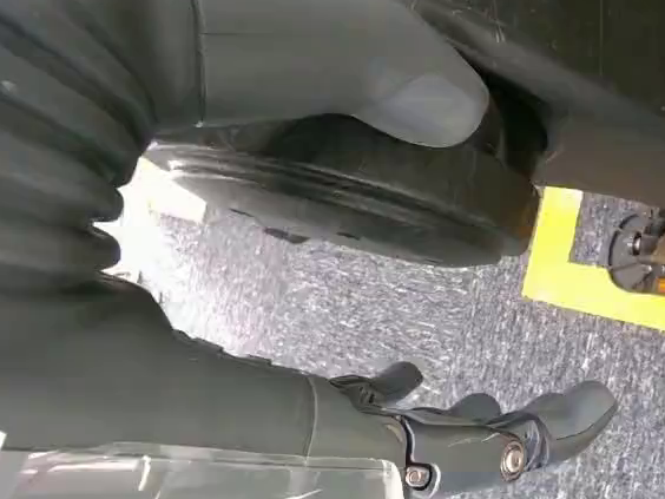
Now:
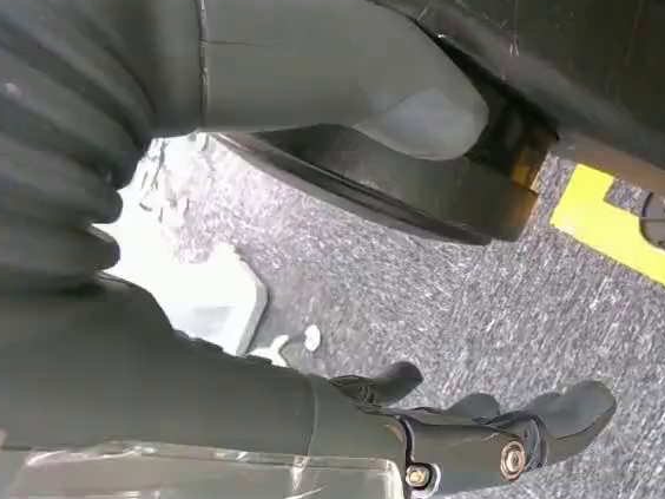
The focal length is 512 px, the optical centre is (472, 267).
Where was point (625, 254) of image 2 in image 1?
[603, 307]
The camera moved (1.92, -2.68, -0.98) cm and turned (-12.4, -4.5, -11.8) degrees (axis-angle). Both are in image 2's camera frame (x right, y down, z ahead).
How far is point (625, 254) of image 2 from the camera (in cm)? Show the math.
In image 1: (603, 307)
Lens distortion: small
With the camera's turn undone = (603, 307) rotated by (12.4, 4.5, 11.8) degrees = (647, 227)
Disparity in y = 227 - 254 = -27 px
Pixels from centre = 227 - 267 = -40 px
Depth = (focal length * move down - pixels from centre * move ahead) / disparity = (512 * (-2.68) - (-40) * (-0.98)) / (-27) = (-1372.16 - 39.2) / (-27) = -1411.36 / (-27) = 52.3 cm
